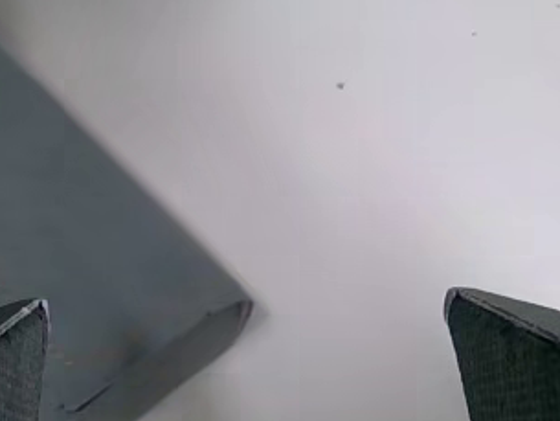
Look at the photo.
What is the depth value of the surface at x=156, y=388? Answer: approximately 6.2 in
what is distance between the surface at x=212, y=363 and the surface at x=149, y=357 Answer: approximately 1.3 in
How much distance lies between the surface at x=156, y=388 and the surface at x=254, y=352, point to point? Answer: approximately 1.2 in
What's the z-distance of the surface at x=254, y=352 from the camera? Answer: approximately 7.1 in
